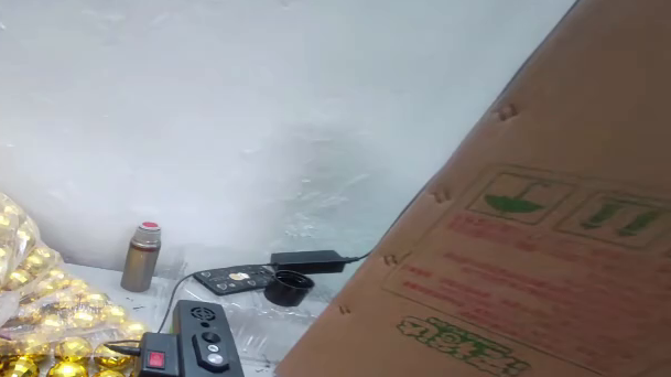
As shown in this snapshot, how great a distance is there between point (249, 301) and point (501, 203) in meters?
0.31

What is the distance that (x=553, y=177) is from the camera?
1.446 ft

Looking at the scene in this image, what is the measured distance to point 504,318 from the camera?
0.45 meters

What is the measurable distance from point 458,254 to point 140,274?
0.49 metres

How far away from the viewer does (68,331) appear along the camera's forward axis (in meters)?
0.37

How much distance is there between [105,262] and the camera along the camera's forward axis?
680 mm

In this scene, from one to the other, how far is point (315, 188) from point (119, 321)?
0.53 metres

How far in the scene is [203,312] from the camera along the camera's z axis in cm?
29.8

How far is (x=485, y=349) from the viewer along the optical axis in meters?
0.45

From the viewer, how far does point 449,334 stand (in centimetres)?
46.0

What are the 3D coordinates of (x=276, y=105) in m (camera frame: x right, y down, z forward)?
(-0.100, -0.194, 0.725)

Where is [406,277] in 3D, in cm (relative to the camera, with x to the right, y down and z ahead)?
(8.1, 13.1, 47.0)

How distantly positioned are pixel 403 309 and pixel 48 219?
0.68 meters

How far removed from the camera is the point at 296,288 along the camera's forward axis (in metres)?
0.55

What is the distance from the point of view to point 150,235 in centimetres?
59.3

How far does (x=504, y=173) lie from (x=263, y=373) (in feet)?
1.45

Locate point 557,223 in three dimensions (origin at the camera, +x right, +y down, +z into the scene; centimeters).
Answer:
(17.1, 5.1, 43.8)
